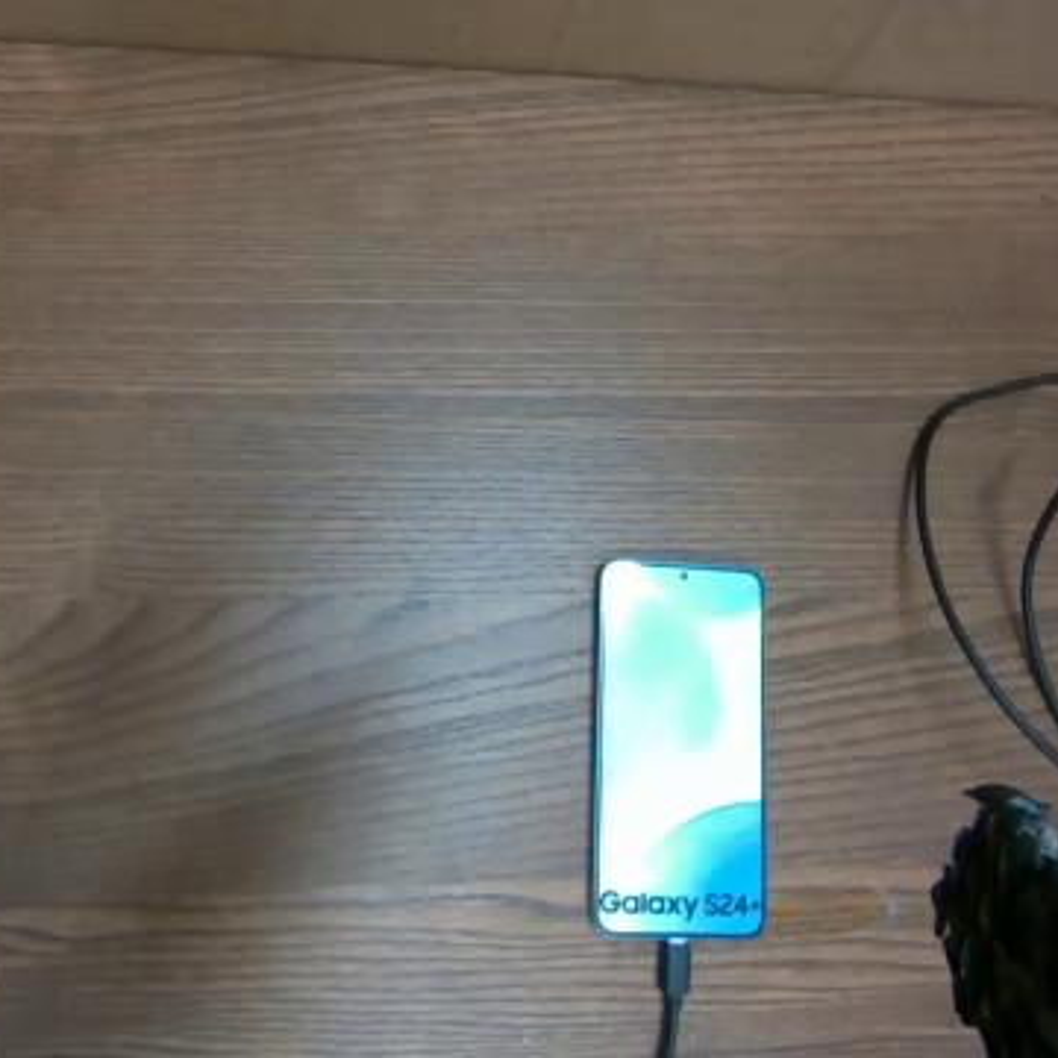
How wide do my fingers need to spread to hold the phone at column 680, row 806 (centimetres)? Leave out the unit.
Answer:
7.3
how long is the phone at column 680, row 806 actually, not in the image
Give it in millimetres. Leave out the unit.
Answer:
157
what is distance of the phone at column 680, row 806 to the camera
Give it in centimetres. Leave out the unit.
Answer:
40.8
